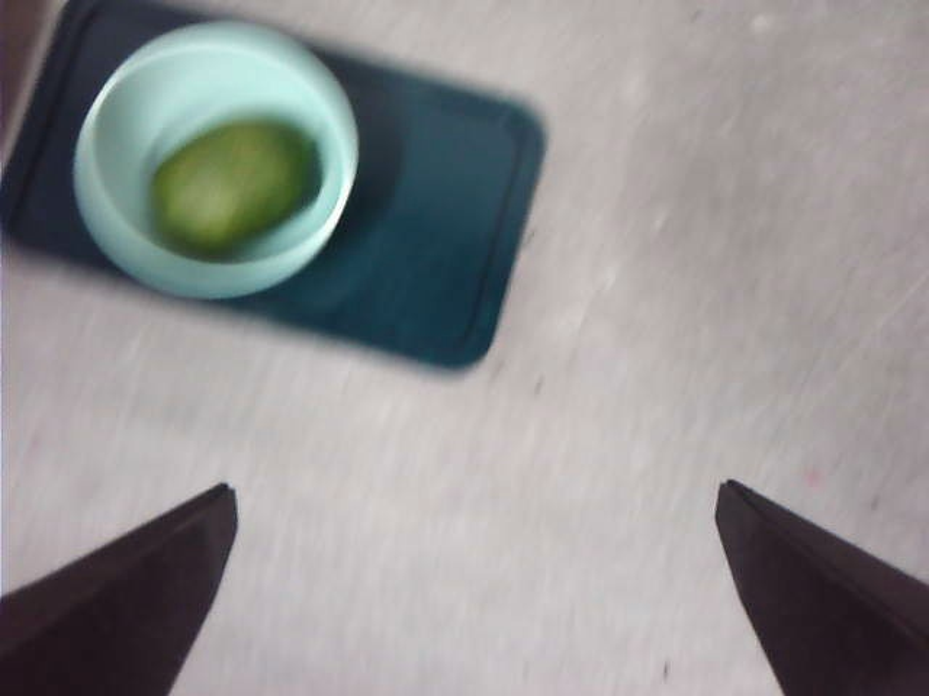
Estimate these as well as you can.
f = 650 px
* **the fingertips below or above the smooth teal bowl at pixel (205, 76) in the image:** below
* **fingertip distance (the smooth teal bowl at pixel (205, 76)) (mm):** 276
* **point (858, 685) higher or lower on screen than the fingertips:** lower
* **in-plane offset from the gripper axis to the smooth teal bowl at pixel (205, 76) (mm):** left by 128, up by 79
